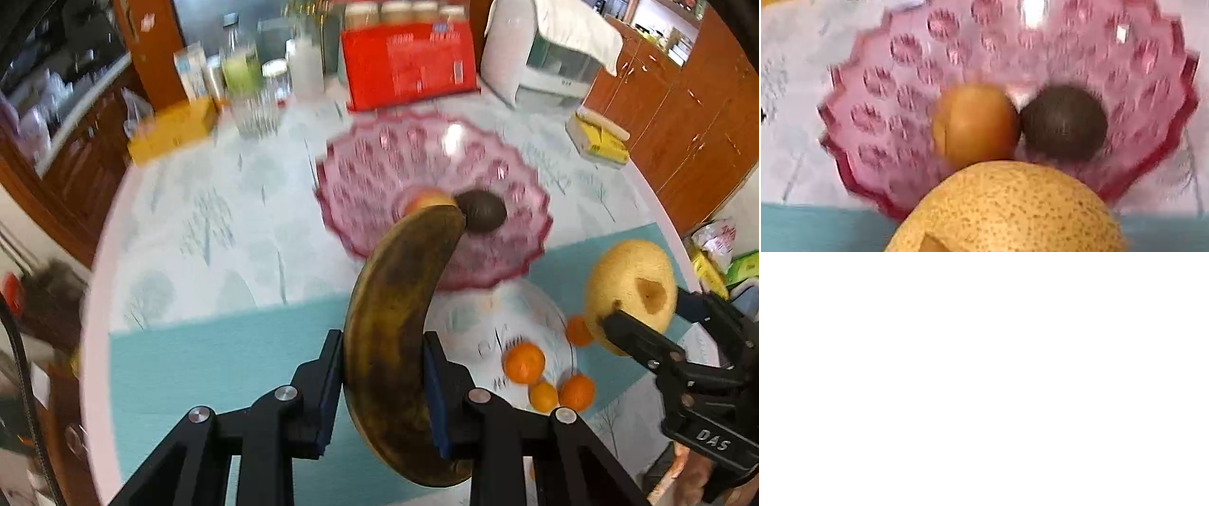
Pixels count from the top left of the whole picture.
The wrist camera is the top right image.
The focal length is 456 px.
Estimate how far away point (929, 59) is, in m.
0.398
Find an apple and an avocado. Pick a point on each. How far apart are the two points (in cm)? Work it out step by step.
Apple: pixel (973, 120), depth ≈ 29.2 cm
Avocado: pixel (1061, 124), depth ≈ 29.2 cm
Offset across the image ≈ 5.7 cm
Depth offset = 29.2 − 29.2 = 0.0 cm
Total distance = √(offset across the image² + depth offset²) = √(5.7² + 0.0²) = 5.7 cm
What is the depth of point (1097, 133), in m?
0.290
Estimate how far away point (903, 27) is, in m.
0.392
